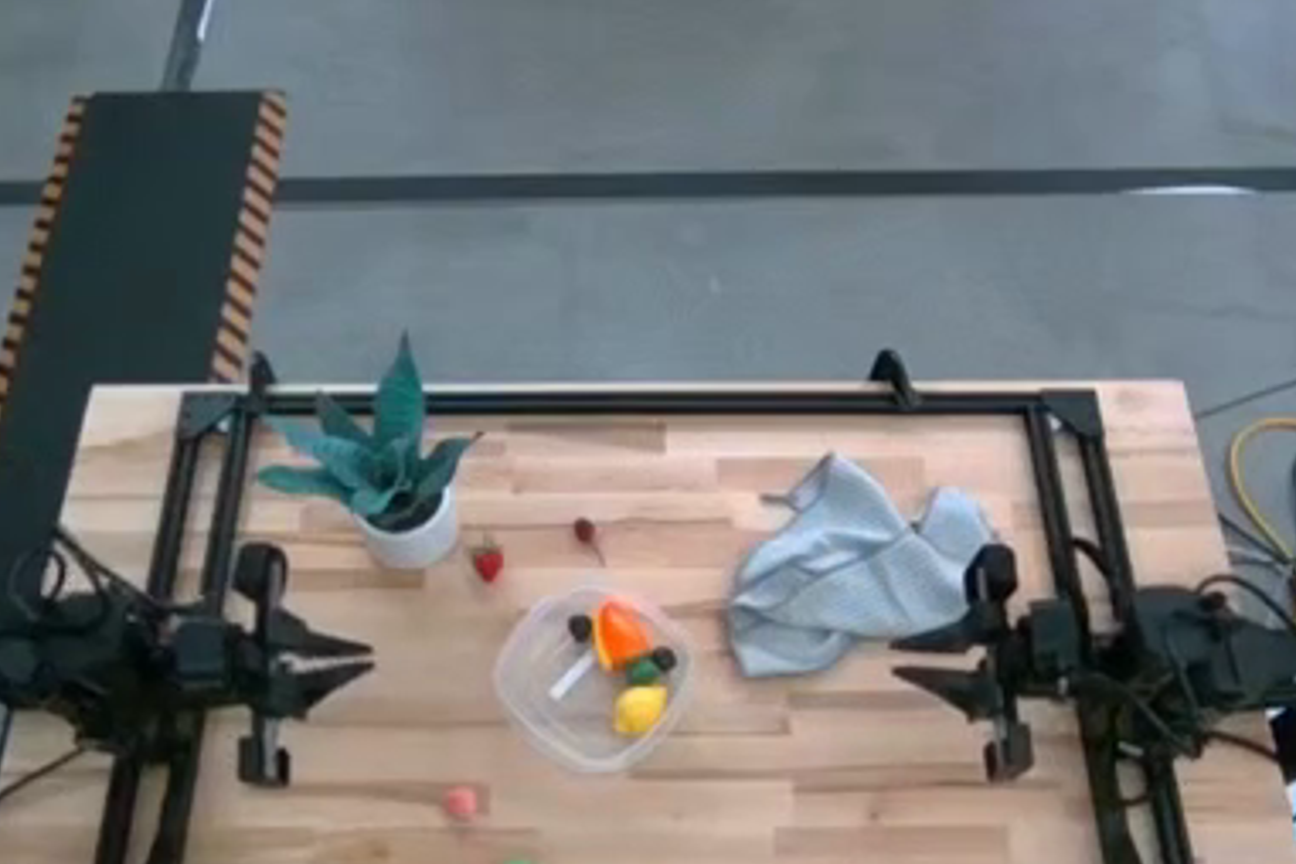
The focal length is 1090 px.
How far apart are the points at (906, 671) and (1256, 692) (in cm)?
26.9
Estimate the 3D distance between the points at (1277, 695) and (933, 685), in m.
0.299
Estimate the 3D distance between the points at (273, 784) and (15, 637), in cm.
24.8
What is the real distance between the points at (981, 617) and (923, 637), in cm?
4.7
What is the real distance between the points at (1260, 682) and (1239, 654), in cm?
2.5
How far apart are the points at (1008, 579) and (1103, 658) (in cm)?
9.2
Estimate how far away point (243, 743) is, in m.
0.799
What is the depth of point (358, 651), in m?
0.833
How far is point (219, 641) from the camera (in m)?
0.775
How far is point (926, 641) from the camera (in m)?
0.861
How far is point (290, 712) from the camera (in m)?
0.831
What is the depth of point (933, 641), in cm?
86.3
